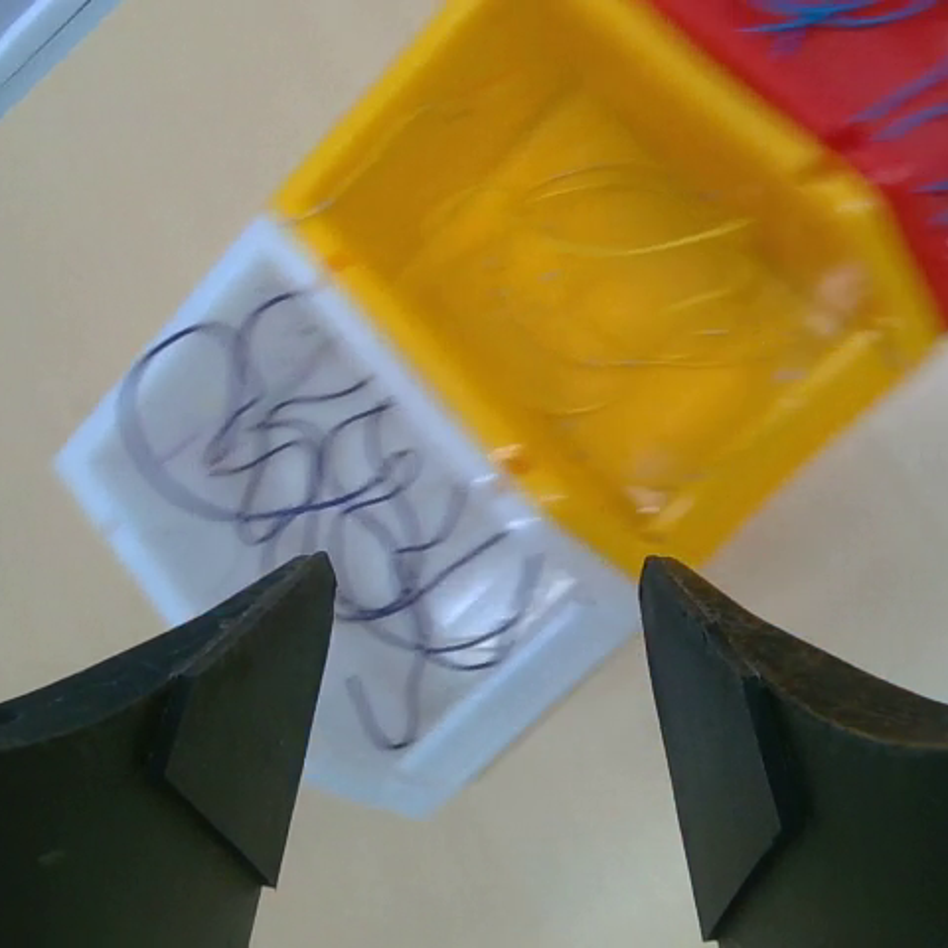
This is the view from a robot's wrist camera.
Relative to my fingertips, how far to the side is the yellow plastic bin located at (638, 281)? [cm]
Close to 5.2 cm to the right.

How much does the wrist need to advance for the fingertips to be even with the yellow plastic bin located at (638, 281)? [cm]
Approximately 15.8 cm.

